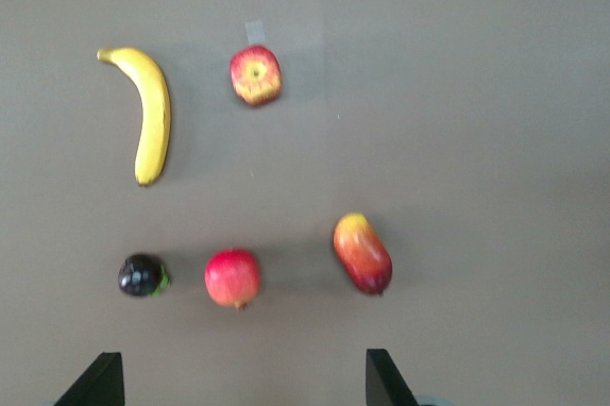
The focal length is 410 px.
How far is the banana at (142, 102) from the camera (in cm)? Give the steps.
Real span ≈ 16.7 cm
Edges: (124, 46), (163, 168)
Span in the image = √((163 − 124)² + (168 − 46)²) = 128 px
Distance from the camera = focal length × real span ÷ span in the image = 410 × 16.7 ÷ 128 = 53.5 cm
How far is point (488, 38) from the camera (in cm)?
55.7
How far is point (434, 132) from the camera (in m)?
0.581
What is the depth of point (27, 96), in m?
0.571
